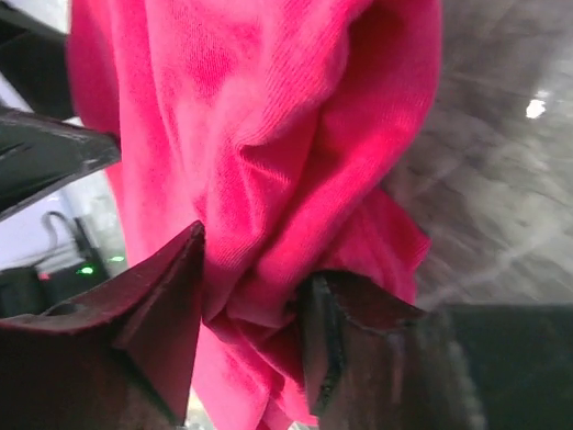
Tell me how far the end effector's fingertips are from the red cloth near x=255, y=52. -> 0.073 meters from the fingertips.
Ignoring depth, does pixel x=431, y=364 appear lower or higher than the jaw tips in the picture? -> In the picture, pixel x=431, y=364 appears lower than the jaw tips.
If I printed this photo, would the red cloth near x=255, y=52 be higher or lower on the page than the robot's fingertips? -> The red cloth near x=255, y=52 is higher in the photo.
